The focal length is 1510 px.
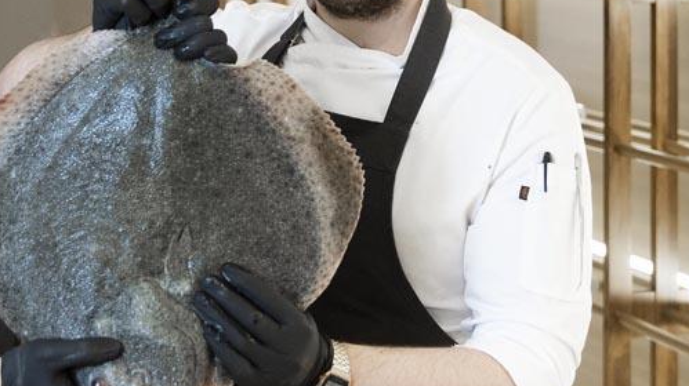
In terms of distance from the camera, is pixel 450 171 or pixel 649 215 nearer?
pixel 450 171

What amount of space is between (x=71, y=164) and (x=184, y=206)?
10 centimetres

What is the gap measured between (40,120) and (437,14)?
62 centimetres

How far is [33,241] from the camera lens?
129cm

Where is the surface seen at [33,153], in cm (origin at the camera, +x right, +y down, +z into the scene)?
(-27, -3, 129)

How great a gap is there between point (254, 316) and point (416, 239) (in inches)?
19.7

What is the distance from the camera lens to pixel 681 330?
2656 millimetres

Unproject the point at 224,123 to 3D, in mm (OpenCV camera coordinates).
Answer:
(-104, -60, 1314)

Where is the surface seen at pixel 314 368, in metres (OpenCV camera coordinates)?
(-0.03, 0.15, 1.31)

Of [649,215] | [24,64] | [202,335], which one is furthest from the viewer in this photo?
[649,215]

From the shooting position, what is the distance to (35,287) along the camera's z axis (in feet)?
4.22

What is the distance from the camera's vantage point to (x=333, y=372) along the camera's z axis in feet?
4.47

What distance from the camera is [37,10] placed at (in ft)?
18.4

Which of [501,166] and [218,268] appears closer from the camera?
[218,268]

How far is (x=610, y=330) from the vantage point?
275cm

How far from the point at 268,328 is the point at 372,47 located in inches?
23.8

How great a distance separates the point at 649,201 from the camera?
2.95 metres

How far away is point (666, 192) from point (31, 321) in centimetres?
164

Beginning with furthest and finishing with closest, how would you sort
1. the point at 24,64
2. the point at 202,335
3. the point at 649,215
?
1. the point at 649,215
2. the point at 24,64
3. the point at 202,335

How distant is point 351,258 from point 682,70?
49.7 inches

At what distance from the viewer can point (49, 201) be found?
1.29 metres

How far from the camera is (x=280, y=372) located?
1.26 meters

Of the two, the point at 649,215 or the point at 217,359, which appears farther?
the point at 649,215
